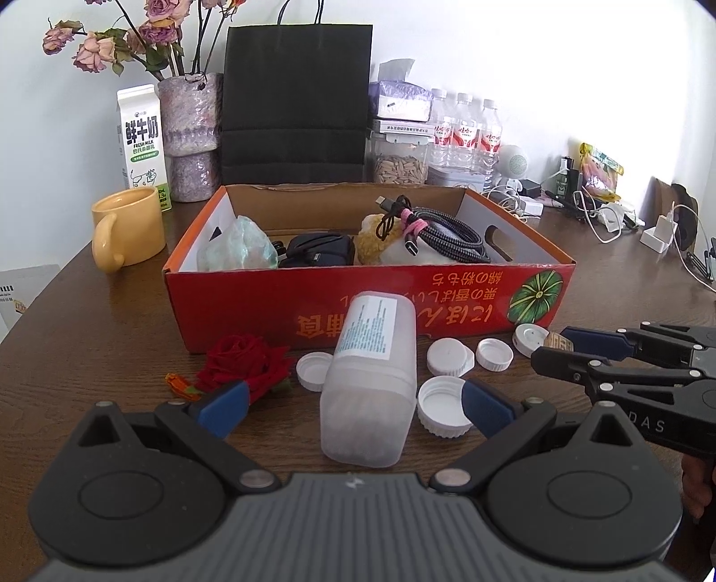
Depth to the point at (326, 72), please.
Around 46.3 cm
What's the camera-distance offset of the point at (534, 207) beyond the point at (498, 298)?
Around 35.3 cm
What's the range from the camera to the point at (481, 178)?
Around 58.9 cm
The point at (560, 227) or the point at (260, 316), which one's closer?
The point at (260, 316)
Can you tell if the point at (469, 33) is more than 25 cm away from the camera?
Yes
